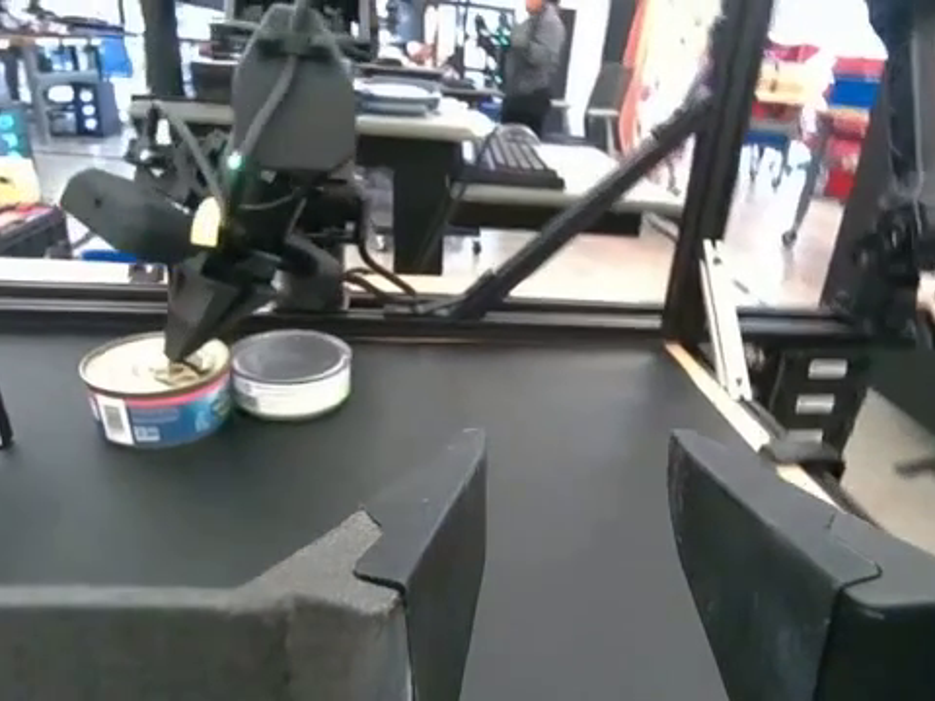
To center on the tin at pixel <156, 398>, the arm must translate left.
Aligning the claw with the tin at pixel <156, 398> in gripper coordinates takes 23.0 centimeters left and 9.9 centimeters down.
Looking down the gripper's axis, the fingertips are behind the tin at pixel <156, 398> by 25.5 centimeters.
